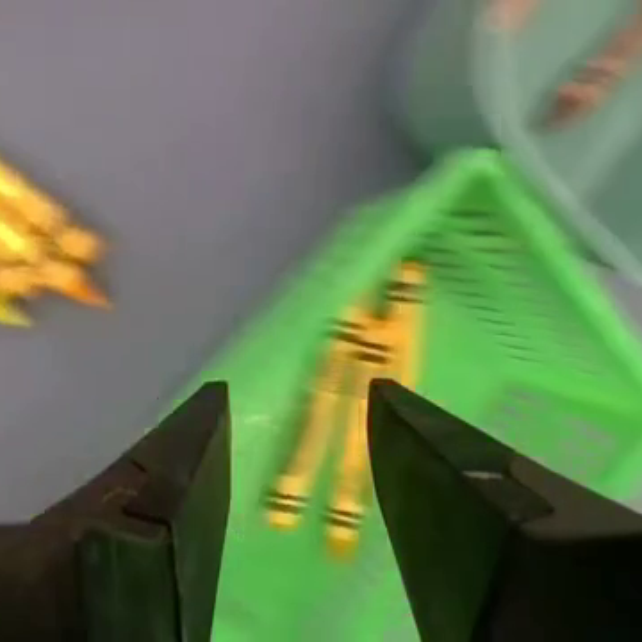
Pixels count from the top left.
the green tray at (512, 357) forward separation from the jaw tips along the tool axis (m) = 0.09
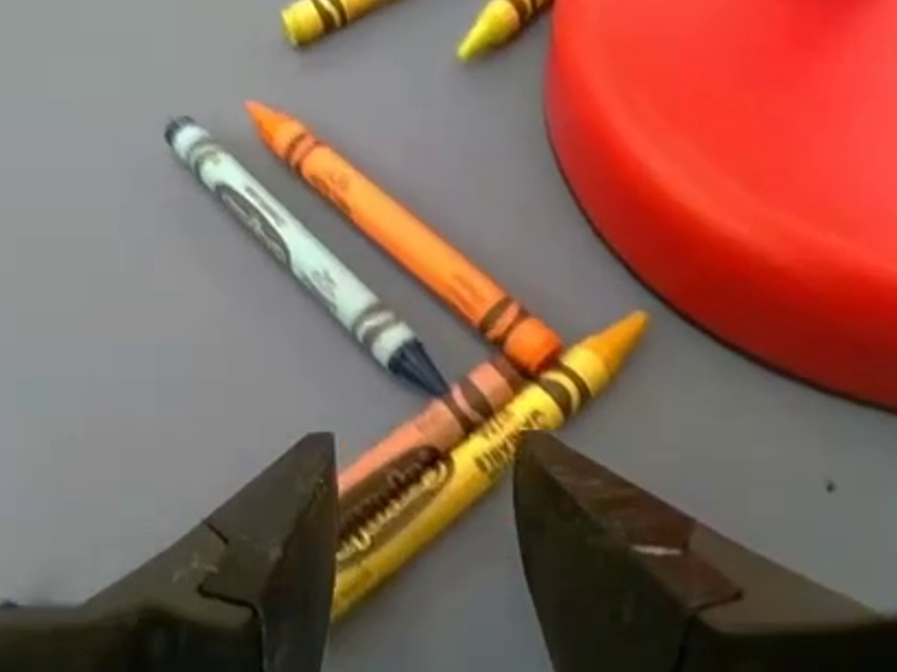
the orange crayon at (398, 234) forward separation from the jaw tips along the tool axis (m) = 0.04
